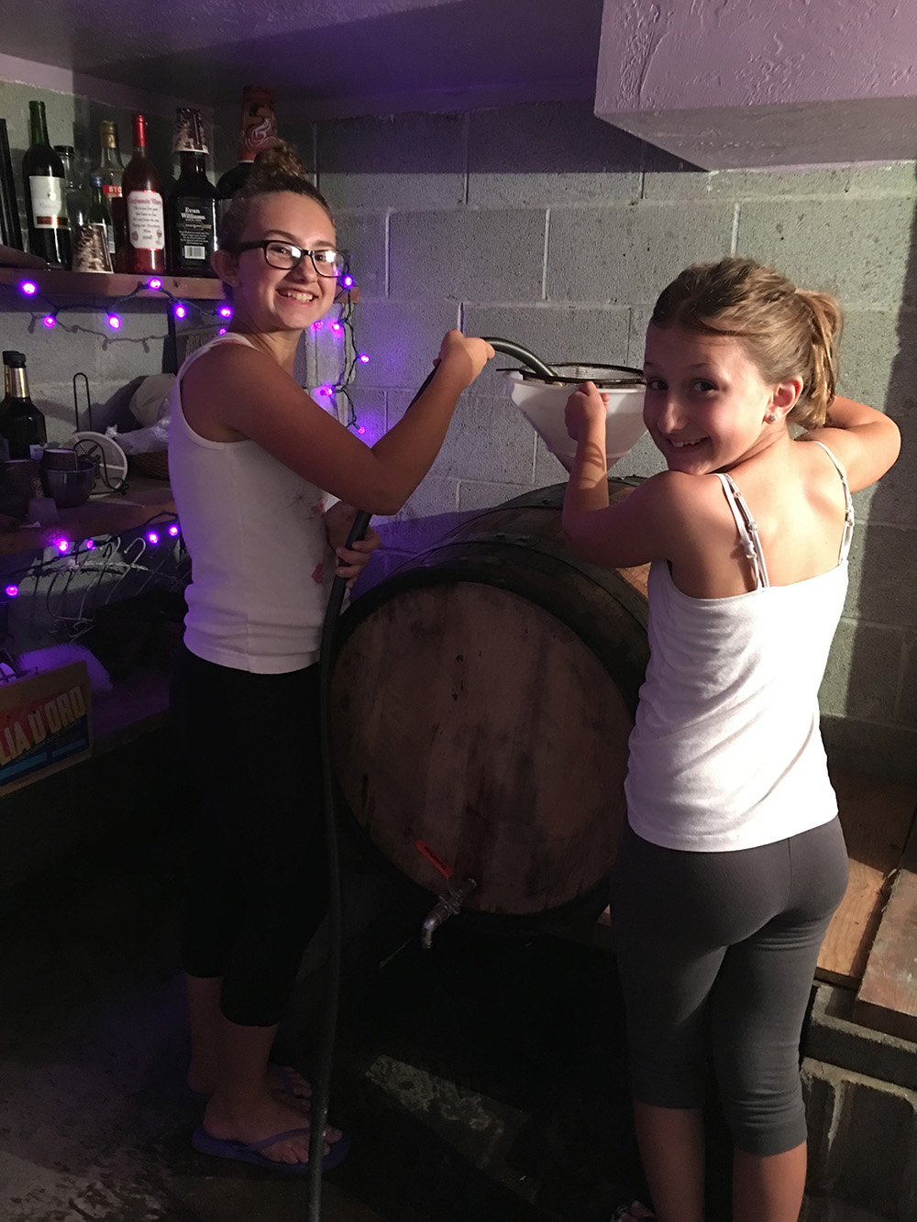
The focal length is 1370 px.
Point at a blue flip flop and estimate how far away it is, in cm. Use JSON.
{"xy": [260, 1159], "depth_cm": 201.5}
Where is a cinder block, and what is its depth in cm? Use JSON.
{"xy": [736, 182], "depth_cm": 244.3}
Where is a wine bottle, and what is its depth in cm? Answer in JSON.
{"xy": [191, 201], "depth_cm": 269.6}
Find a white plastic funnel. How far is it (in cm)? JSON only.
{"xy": [556, 401], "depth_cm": 181.9}
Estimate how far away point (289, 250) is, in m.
1.838
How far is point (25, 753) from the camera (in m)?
2.512
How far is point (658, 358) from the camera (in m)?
1.595
